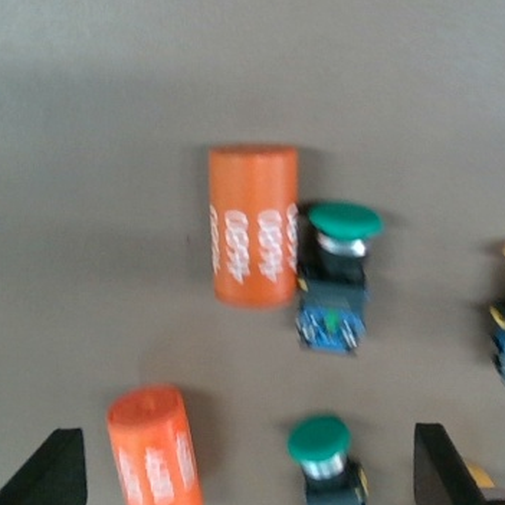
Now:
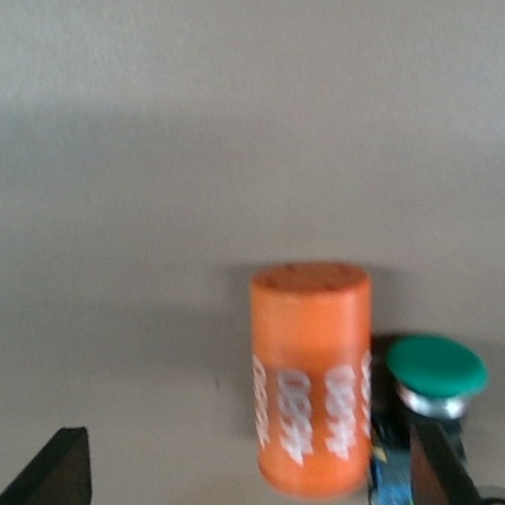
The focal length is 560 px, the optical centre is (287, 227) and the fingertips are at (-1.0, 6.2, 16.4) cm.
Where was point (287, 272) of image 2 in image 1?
[237, 147]
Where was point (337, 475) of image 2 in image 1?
[268, 293]
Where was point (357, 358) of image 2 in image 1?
[284, 207]
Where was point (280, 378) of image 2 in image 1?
[227, 218]
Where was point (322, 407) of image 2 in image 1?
[256, 240]
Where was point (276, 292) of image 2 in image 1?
[226, 155]
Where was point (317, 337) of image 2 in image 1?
[253, 187]
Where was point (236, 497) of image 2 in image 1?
[201, 326]
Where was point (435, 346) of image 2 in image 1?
[345, 207]
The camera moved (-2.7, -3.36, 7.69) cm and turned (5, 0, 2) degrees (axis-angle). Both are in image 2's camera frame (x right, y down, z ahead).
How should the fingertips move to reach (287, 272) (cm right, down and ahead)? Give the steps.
In image 1: (237, 147)
Lens distortion: small
With the camera's turn undone = (237, 147) rotated by (-5, 0, -2) degrees = (236, 198)
Parallax in y = 198 − 272 = -74 px
Pixels from centre = 198 − 227 = -29 px
Depth = (focal length × move down − pixels from centre × move ahead) ÷ parallax = (560 × (-3.36) − (-29) × 7.69) ÷ (-74) = (-1881.6 − (-223.01)) ÷ (-74) = -1658.59 ÷ (-74) = 22.4 cm
Right of the camera = (x − centre x) × depth ÷ focal length = (287 − 287) × 22.4 ÷ 560 = 0.0 cm
Down from the camera = (y − centre y) × depth ÷ focal length = (272 − 227) × 22.4 ÷ 560 = 1.8 cm
From the fingertips = (right, down, depth) − fingertips = (0.0, 1.8, 22.4) − (-1.0, 6.2, 16.4) = (1.0, -4.4, 6.0) cm
If I closed now, would that point be between the fingertips? no
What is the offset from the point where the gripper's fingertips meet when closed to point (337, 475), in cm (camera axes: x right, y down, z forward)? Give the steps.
In image 1: (268, 293)
Lens distortion: small
With the camera's turn undone = (268, 293) rotated by (-5, 0, -2) degrees = (271, 344)
Parallax in y = 344 − 475 = -131 px
Pixels from centre = 344 − 227 = 117 px
Depth = (focal length × move down − pixels from centre × move ahead) ÷ parallax = (560 × (-3.36) − 117 × 7.69) ÷ (-131) = (-1881.6 − 899.73) ÷ (-131) = -2781.33 ÷ (-131) = 21.2 cm
Right of the camera = (x − centre x) × depth ÷ focal length = (337 − 287) × 21.2 ÷ 560 = 1.9 cm
Down from the camera = (y − centre y) × depth ÷ focal length = (475 − 227) × 21.2 ÷ 560 = 9.4 cm
From the fingertips = (right, down, depth) − fingertips = (1.9, 9.4, 21.2) − (-1.0, 6.2, 16.4) = (2.9, 3.2, 4.8) cm
If I closed now, would that point be between the fingertips? no
